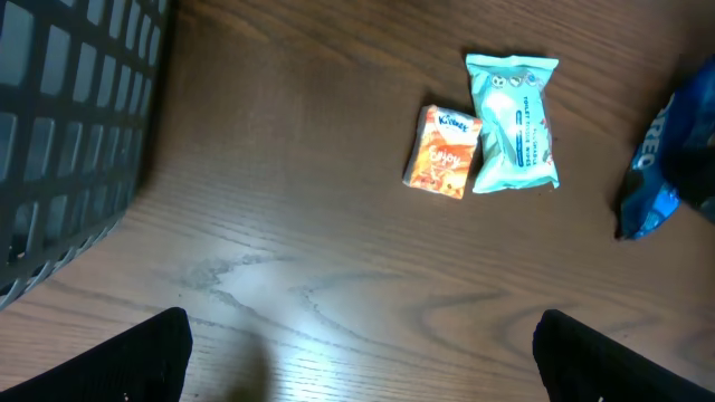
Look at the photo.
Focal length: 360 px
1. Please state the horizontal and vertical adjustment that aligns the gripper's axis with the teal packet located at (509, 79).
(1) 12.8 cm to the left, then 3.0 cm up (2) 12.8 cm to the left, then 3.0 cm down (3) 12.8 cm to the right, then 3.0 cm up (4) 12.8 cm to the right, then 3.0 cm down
3
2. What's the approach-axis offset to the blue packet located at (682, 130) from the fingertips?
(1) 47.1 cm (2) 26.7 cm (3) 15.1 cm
2
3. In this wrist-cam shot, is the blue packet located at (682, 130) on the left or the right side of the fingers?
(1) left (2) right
2
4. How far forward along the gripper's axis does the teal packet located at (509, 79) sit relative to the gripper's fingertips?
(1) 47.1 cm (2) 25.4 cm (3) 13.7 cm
2
